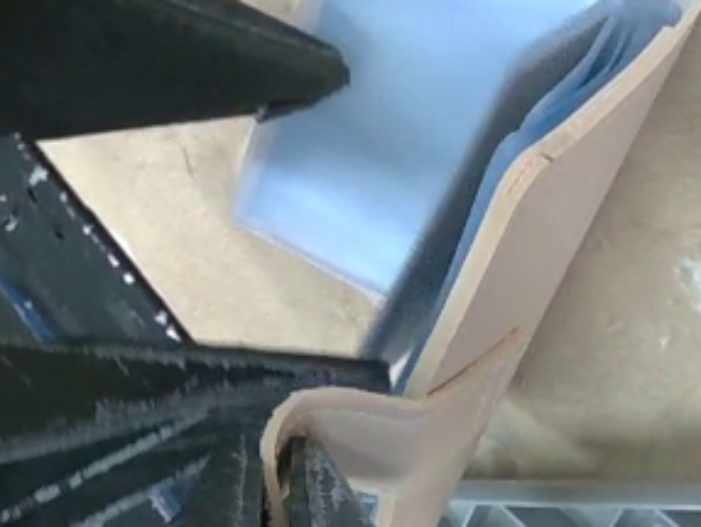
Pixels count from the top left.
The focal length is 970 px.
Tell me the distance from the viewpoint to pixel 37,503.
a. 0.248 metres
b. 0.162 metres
b. 0.162 metres
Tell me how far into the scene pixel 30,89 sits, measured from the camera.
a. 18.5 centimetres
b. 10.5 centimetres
a. 18.5 centimetres
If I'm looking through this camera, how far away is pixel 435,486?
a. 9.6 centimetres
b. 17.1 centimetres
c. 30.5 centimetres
b. 17.1 centimetres
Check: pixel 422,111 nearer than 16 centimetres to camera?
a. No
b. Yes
a. No
